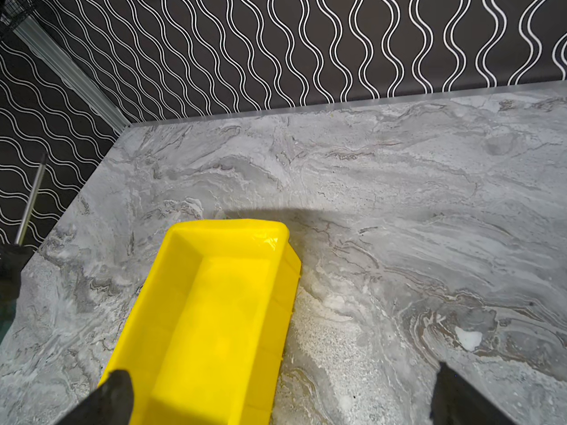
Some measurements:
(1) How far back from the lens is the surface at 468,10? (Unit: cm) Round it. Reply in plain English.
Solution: 38 cm or so.
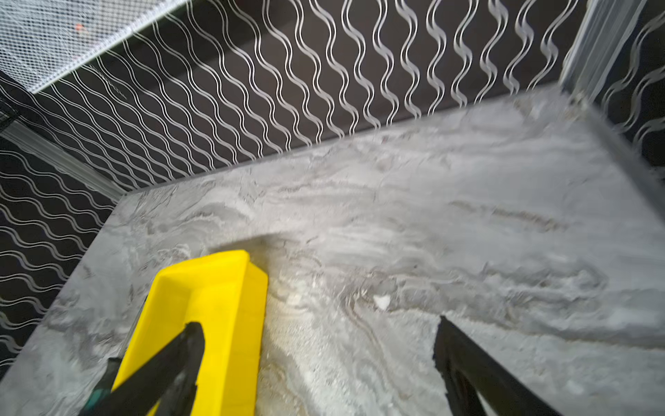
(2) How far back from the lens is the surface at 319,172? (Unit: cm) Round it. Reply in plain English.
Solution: 48 cm or so.
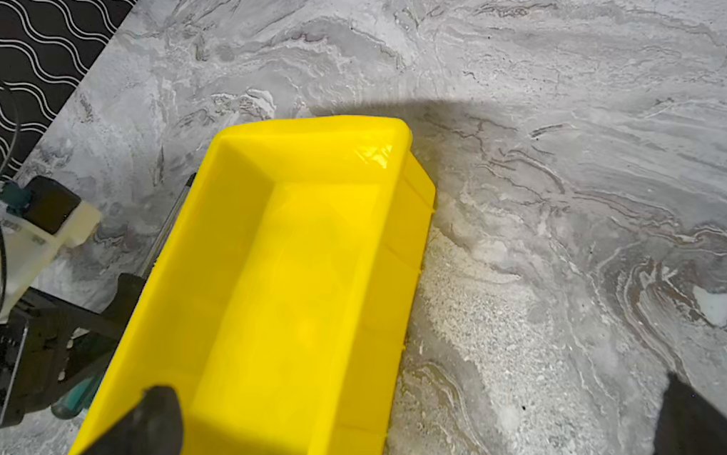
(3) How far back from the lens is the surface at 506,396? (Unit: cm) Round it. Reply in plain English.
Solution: 29 cm or so.
